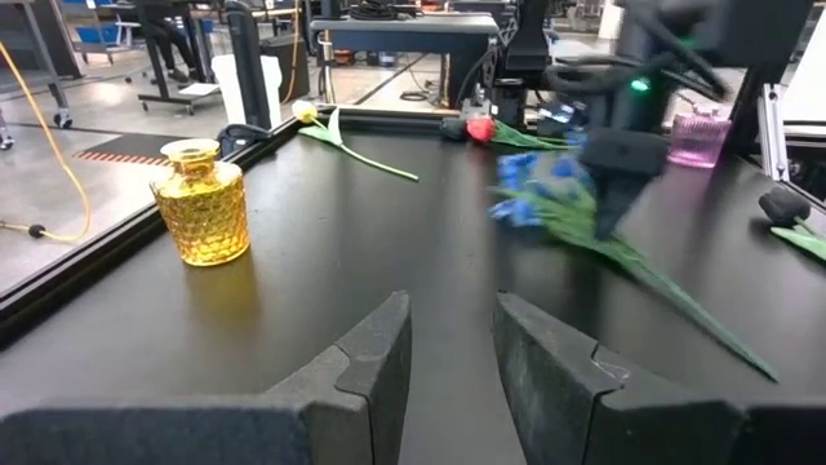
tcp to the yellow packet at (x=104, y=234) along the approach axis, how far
This image doesn't seem to have a yellow packet in it.
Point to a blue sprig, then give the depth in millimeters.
(x=555, y=213), 413 mm
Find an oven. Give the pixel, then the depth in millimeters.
This photo doesn't show any oven.
